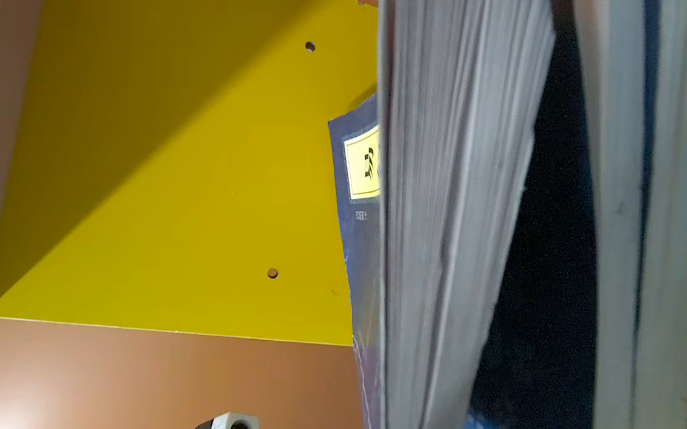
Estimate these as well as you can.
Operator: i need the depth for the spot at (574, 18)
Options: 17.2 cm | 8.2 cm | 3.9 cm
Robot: 8.2 cm
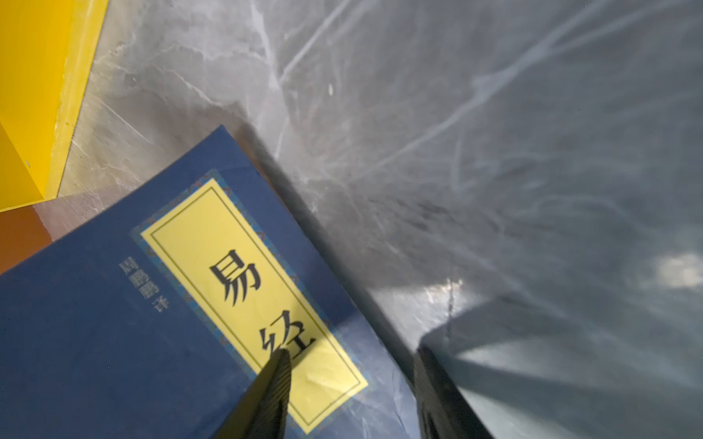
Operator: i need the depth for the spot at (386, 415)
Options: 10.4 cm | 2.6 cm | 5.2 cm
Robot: 10.4 cm
